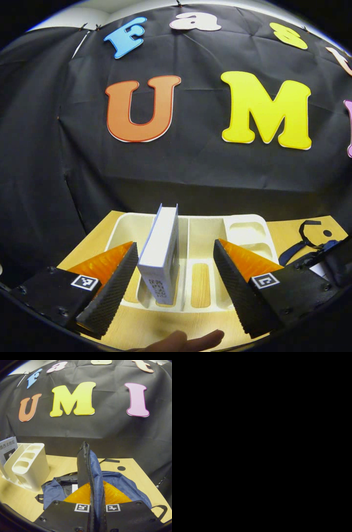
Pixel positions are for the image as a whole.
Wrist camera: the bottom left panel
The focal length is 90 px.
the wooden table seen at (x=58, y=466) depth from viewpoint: 536 mm.
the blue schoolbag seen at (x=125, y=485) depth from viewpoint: 303 mm.
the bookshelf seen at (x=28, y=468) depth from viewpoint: 261 mm.
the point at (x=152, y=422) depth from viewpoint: 461 mm.
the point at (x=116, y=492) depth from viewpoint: 90 mm.
